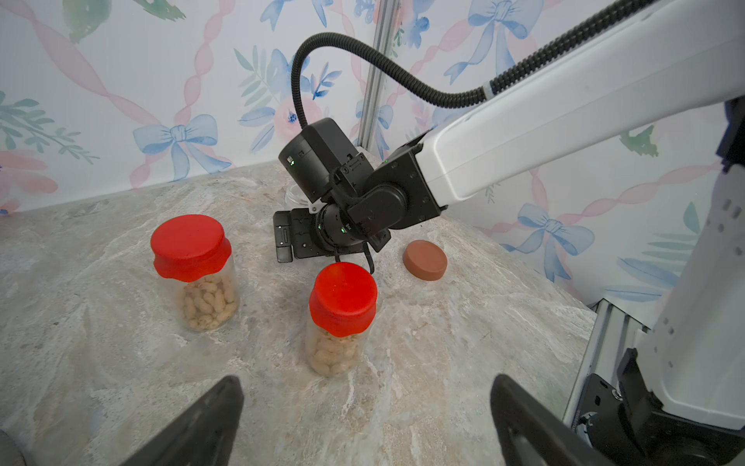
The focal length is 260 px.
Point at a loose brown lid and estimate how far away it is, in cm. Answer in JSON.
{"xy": [425, 260], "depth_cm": 47.8}
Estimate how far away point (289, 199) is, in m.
0.551
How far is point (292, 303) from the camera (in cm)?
38.1
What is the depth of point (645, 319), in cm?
48.7
